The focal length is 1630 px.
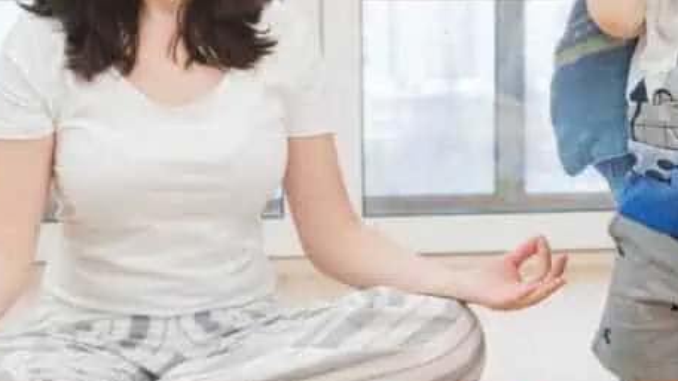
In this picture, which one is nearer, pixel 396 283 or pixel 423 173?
pixel 396 283

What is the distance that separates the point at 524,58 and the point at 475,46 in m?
0.13

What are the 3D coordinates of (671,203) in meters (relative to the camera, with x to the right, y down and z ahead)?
(0.37, 0.01, 1.78)

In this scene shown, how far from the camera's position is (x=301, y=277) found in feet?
12.6

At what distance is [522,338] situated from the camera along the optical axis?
9.92 feet

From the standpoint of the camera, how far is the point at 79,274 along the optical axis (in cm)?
209

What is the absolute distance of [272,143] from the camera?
2108 millimetres

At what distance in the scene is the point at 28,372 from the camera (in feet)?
6.17

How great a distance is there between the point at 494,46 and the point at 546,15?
0.15 m

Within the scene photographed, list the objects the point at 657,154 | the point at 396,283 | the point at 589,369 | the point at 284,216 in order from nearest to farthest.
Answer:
1. the point at 657,154
2. the point at 396,283
3. the point at 589,369
4. the point at 284,216

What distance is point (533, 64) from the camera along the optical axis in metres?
4.03

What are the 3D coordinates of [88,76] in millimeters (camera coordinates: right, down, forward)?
(-310, -141, 2028)

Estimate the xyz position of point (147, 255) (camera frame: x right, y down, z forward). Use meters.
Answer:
(-0.24, 0.08, 2.07)

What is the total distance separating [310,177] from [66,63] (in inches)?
14.1

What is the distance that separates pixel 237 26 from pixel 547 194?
2124 mm

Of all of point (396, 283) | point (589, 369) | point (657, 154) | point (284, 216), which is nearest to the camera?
point (657, 154)

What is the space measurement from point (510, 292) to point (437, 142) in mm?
2124

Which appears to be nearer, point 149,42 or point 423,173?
point 149,42

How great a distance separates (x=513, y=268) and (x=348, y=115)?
2.03m

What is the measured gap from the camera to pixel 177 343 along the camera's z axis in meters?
2.06

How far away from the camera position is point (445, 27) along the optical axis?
13.1ft

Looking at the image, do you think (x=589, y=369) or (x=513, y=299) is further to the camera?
(x=589, y=369)

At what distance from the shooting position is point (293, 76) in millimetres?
2142
